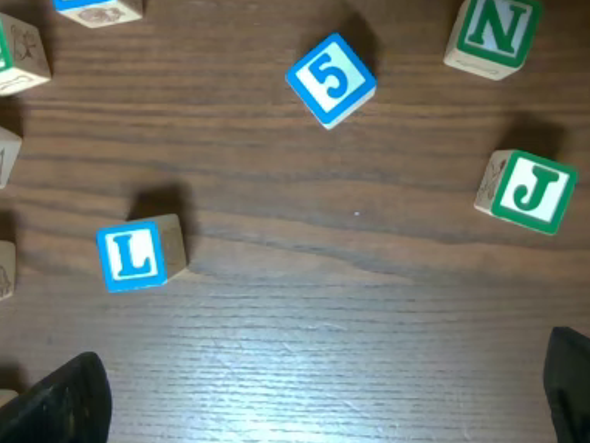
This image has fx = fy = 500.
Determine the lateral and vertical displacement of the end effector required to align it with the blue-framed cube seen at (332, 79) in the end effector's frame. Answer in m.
Move the gripper 0.008m right and 0.028m up.
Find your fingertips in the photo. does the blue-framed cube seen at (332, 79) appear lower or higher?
In the photo, the blue-framed cube seen at (332, 79) appears higher than the fingertips.
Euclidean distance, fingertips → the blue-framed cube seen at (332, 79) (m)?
Approximately 0.152m.
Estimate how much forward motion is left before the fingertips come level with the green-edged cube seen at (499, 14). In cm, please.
15.3cm from the fingertips.
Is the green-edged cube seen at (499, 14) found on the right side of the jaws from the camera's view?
yes
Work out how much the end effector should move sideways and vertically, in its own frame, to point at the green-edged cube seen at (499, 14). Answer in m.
Move the gripper 0.078m right and 0.055m up.
